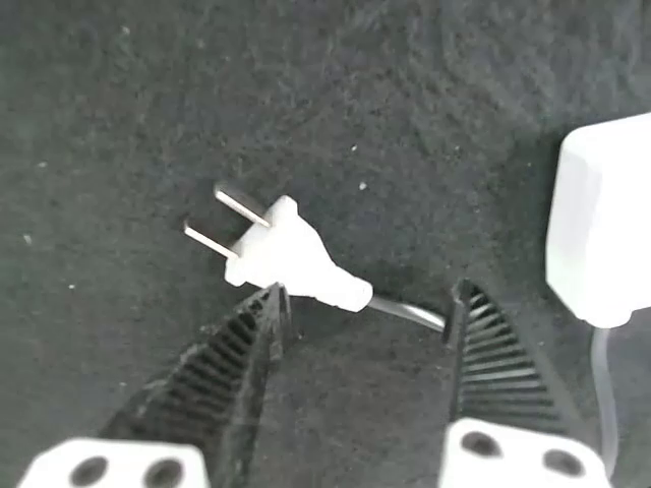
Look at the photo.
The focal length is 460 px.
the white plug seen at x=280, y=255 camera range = 11.4 centimeters
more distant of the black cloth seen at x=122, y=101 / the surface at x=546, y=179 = the surface at x=546, y=179
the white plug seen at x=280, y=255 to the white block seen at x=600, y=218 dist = 7.7 centimeters
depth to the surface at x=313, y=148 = 10.8 centimeters
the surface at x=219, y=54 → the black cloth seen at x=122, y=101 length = 2.3 centimeters
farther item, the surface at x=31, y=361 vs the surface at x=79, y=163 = the surface at x=31, y=361
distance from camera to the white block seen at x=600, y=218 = 11.0 centimeters
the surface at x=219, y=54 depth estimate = 9.5 centimeters
